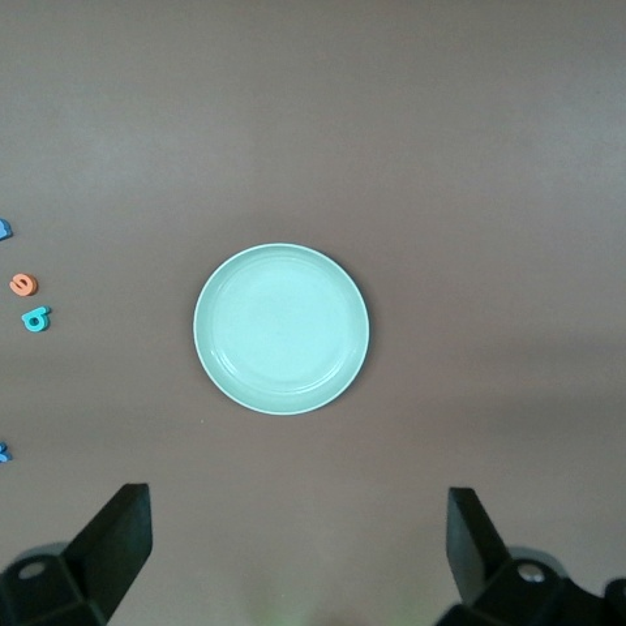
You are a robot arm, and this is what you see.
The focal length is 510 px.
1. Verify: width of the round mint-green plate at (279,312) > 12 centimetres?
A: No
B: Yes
B
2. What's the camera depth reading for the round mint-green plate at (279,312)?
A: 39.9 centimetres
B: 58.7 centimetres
B
